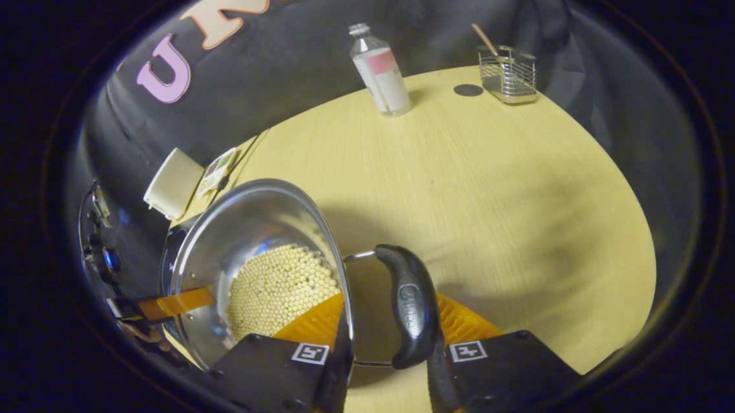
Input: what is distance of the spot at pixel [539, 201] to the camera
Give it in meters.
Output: ~0.162 meters
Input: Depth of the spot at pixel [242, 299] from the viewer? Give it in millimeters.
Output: ~203 millimeters
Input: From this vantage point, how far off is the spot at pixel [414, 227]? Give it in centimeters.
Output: ~20.7 centimeters
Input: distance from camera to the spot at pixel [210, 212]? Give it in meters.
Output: ~0.199 meters
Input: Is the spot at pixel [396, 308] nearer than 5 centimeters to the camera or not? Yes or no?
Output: No
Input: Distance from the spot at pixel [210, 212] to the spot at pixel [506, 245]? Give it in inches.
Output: ~12.7 inches
